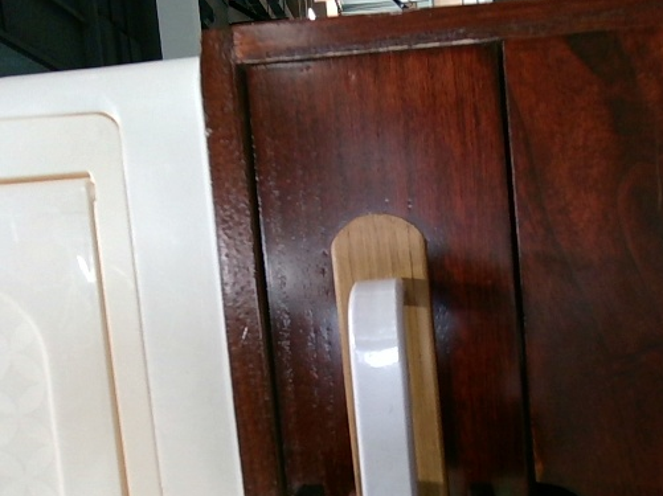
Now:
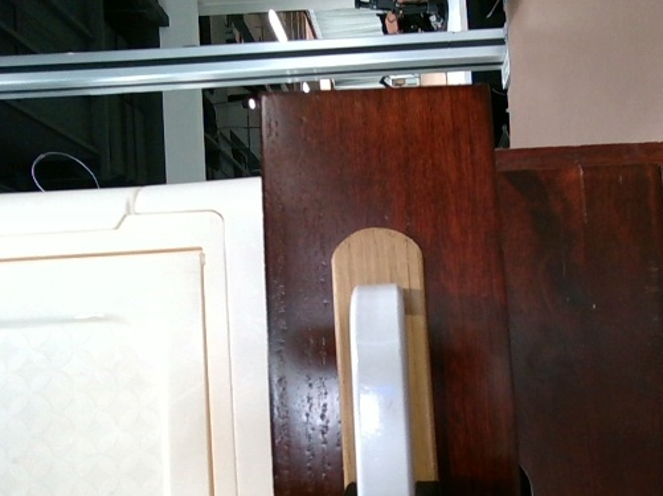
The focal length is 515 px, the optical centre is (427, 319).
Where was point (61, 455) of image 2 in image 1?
out of view
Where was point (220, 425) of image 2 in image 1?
[136, 441]
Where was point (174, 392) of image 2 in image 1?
[65, 393]
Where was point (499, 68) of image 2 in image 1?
out of view
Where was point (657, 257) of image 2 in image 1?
out of view
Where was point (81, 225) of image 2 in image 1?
out of view
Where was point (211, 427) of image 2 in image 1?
[123, 444]
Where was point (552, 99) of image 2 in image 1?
out of view
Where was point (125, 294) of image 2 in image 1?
out of view
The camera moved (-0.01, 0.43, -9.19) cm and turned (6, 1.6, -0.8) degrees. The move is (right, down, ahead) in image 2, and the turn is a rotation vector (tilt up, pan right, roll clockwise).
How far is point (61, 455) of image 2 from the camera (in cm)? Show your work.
In image 1: out of view, so can't triangulate
Depth by eye ≈ 25.9 cm
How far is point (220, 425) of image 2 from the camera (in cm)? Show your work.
In image 1: (136, 441)
Lens distortion: small
Without the rotation = (136, 441) rotated by (-6, -1.6, 0.8) degrees = (105, 498)
Disparity in x = 105 − 220 = -115 px
Pixels from centre = 105 − 427 = -322 px
Depth = (focal length × move right − pixels from centre × move ahead) / disparity = (515 × (-0.01) − (-322) × (-9.19)) / (-115) = (-5.15 − 2959.18) / (-115) = -2964.33 / (-115) = 25.8 cm
